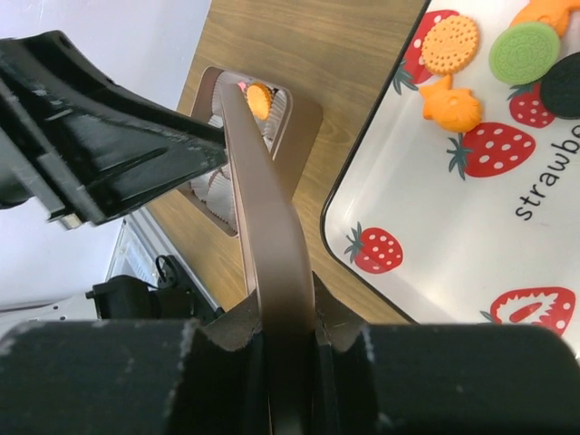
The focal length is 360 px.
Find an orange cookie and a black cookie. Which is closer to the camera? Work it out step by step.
Orange cookie: pixel (451, 43), depth ≈ 29.8 cm
Black cookie: pixel (560, 83), depth ≈ 24.7 cm
Compare the depths: 24.7 < 29.8
Answer: black cookie
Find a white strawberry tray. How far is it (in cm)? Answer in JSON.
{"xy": [480, 248], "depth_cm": 28.9}
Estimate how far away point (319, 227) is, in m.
0.410
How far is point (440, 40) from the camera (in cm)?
30.5
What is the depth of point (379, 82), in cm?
36.3
